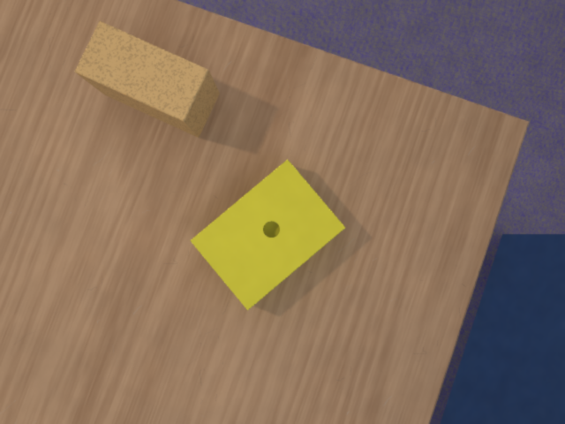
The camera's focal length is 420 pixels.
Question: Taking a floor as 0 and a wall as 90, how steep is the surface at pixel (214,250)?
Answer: 0°

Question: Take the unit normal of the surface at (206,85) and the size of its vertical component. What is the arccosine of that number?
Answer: 89°

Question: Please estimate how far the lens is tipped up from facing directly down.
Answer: 3°

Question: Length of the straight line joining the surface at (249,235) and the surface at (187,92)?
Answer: 12.1 cm

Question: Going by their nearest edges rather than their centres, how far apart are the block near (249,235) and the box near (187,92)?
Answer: 6.9 cm

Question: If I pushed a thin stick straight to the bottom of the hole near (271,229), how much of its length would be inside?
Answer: 1.0 cm

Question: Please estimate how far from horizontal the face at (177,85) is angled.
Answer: 0°

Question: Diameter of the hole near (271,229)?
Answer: 1.4 cm

